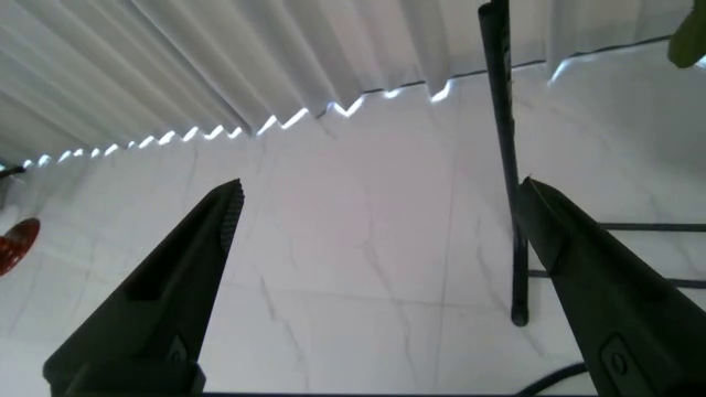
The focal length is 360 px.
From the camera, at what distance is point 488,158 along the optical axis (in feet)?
3.890

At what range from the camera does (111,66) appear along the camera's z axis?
63.94 inches

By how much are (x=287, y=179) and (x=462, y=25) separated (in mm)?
877

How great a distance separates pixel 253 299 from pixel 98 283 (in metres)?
0.945

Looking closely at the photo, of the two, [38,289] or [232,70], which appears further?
[38,289]

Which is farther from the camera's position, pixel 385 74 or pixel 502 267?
pixel 385 74

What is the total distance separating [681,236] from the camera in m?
0.857

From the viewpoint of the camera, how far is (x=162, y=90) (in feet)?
5.585

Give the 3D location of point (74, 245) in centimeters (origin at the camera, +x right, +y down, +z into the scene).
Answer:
(-150.0, 24.2, 192.4)

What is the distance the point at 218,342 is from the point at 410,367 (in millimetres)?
670

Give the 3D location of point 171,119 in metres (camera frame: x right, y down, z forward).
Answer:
(-0.965, -0.438, 1.918)

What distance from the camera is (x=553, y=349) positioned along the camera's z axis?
0.843 metres

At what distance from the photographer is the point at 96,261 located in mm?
1767

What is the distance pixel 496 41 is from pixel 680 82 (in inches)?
41.20

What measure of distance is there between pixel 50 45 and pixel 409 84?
1584 mm

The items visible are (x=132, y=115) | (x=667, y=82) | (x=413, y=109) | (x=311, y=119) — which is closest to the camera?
(x=667, y=82)

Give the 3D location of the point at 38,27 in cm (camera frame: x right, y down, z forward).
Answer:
(-129.9, -72.4, 147.3)

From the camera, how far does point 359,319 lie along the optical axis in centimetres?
106.4

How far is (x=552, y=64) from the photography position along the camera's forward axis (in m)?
1.212

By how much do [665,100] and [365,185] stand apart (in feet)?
3.108

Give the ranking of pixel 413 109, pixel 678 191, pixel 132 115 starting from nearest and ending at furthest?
pixel 678 191, pixel 413 109, pixel 132 115

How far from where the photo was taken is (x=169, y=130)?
2011 millimetres

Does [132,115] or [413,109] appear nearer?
[413,109]
